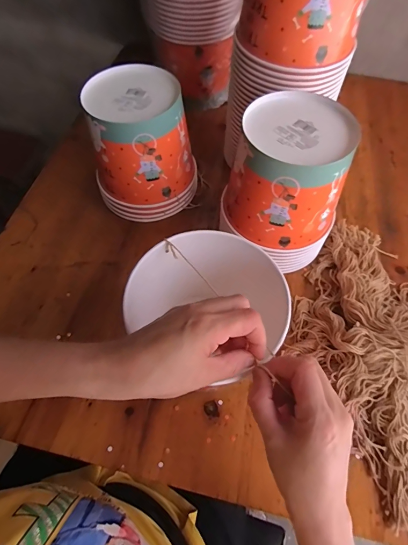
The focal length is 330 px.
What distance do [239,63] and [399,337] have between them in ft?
1.372

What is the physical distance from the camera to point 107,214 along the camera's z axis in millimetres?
540

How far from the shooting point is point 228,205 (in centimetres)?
46.2

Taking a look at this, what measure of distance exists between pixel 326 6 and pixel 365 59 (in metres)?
0.509

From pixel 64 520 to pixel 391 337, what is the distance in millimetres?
382

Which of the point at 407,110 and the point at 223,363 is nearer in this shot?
the point at 223,363

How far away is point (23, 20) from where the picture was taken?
0.903 metres

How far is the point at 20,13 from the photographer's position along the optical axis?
2.874 ft

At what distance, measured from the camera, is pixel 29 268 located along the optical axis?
19.77 inches

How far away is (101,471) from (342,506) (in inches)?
13.65

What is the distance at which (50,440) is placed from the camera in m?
0.390

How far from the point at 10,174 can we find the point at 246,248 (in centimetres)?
81.5

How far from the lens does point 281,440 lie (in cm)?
25.5

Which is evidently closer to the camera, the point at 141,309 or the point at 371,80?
the point at 141,309

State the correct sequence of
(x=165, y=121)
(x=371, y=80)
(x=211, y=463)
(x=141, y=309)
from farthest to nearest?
(x=371, y=80), (x=165, y=121), (x=211, y=463), (x=141, y=309)

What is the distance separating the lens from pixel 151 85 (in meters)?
0.453

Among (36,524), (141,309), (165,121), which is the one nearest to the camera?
(36,524)

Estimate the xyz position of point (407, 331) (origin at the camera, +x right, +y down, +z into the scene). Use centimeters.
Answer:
(24.8, 7.2, 40.7)

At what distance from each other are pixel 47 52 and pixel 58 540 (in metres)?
1.238

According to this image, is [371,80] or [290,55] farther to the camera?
[371,80]

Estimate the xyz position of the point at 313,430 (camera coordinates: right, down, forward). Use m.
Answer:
(0.079, 0.114, 0.240)

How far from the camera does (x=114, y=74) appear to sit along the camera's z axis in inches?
17.96

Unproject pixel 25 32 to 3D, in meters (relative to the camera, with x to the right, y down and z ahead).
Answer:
(-0.507, -0.681, 0.946)
